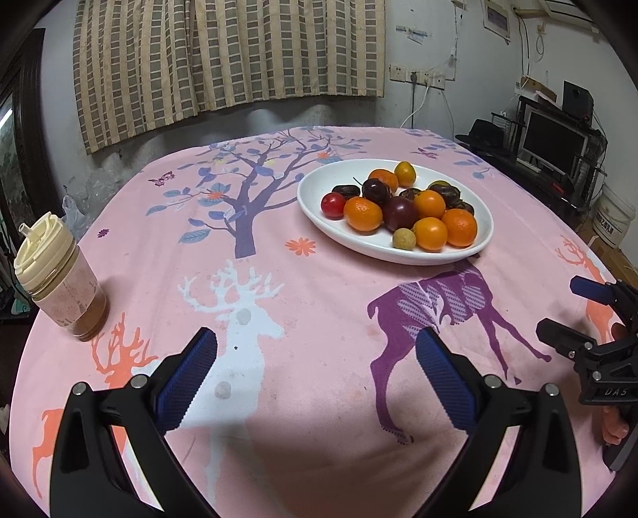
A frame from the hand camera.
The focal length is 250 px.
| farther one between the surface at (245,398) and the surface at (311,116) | the surface at (311,116) |
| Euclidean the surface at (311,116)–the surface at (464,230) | 1.004 metres |
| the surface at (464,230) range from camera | 0.228 metres |
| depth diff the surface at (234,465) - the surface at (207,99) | -0.617 metres |
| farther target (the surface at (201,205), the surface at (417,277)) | the surface at (201,205) |
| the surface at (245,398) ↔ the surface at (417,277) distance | 0.184 metres |
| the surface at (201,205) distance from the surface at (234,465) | 0.342 metres |
